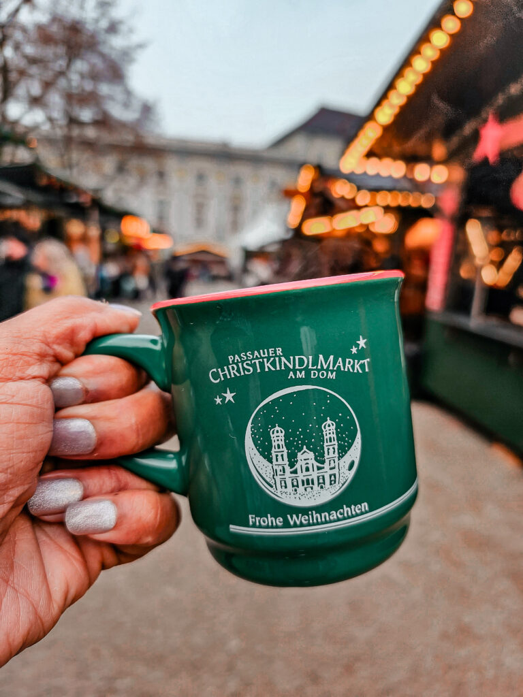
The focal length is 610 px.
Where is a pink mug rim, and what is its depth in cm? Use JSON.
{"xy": [276, 287], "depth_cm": 17.8}
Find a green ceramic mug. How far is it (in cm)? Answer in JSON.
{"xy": [287, 425], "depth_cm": 18.2}
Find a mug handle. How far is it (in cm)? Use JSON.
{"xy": [156, 369], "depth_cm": 22.1}
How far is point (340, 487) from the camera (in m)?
0.188
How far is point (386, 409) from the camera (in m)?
0.195
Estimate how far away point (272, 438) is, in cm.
18.4
